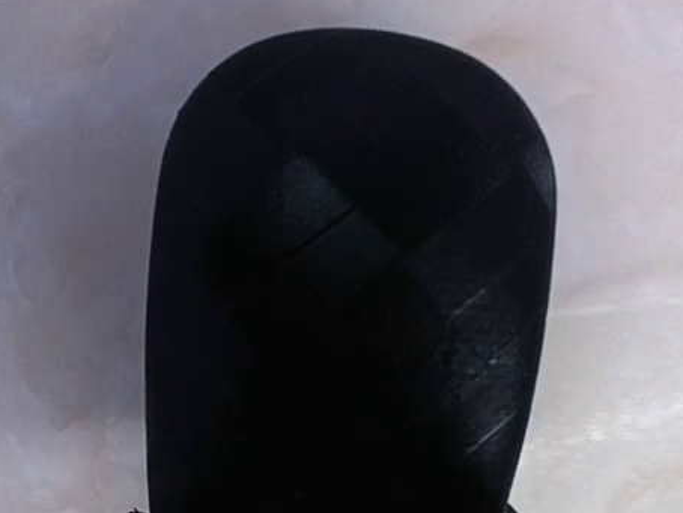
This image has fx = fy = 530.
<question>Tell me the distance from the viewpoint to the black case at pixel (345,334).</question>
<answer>approx. 0.070 m</answer>
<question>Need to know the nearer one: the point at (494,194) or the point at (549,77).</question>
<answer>the point at (494,194)</answer>
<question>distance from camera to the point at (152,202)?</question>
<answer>approx. 0.121 m</answer>
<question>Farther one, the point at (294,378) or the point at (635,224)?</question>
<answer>the point at (635,224)</answer>
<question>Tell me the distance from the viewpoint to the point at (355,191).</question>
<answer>approx. 0.069 m</answer>
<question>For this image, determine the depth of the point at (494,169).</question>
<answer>approx. 0.070 m</answer>
